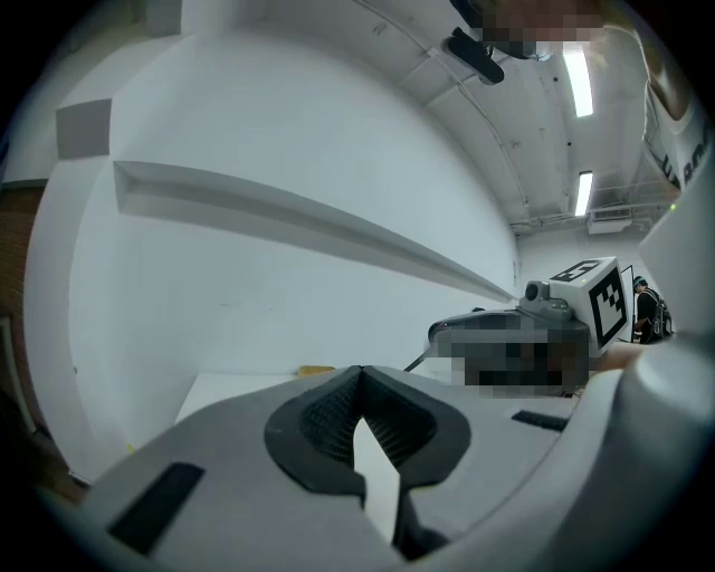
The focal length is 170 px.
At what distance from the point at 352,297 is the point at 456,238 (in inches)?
39.72

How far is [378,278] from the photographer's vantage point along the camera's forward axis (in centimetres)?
97.1

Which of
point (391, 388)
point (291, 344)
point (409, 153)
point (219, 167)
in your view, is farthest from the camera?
point (409, 153)

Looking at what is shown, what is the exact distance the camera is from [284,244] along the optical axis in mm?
703

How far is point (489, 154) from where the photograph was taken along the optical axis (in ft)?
5.191

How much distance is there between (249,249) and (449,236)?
129.3cm

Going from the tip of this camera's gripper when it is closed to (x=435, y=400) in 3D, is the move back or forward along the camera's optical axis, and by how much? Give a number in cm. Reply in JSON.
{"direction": "back", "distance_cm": 5.5}

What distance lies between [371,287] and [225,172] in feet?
2.780

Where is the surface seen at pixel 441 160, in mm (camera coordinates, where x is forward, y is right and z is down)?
(1252, 765, -1137)

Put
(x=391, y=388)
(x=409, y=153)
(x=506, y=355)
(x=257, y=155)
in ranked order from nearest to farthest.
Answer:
(x=391, y=388)
(x=506, y=355)
(x=257, y=155)
(x=409, y=153)

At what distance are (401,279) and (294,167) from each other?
0.859 m

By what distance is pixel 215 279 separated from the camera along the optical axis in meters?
0.547

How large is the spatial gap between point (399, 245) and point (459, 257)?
61.7 centimetres

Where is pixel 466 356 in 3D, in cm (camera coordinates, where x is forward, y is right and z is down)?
(12.2, 9.1, 6.2)

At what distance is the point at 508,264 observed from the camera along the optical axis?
2.463m

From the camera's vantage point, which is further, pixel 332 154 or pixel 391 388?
pixel 332 154

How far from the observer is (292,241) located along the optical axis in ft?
2.366

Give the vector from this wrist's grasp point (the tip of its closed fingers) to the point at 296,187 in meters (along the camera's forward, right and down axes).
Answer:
(0.469, -0.246, -0.428)

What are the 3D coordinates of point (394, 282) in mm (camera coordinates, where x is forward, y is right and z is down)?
(1042, 229, -12)

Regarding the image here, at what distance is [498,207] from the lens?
2.396 meters

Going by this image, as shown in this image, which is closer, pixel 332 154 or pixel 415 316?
pixel 332 154

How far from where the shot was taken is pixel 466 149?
1.630m

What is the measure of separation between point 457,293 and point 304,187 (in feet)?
5.090

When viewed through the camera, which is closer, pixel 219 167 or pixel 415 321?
pixel 219 167

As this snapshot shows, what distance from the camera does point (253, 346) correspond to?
612 millimetres

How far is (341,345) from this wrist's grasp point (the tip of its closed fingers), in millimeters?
770

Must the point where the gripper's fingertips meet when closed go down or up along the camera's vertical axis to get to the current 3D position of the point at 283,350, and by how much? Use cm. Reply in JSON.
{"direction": "down", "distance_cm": 23.8}
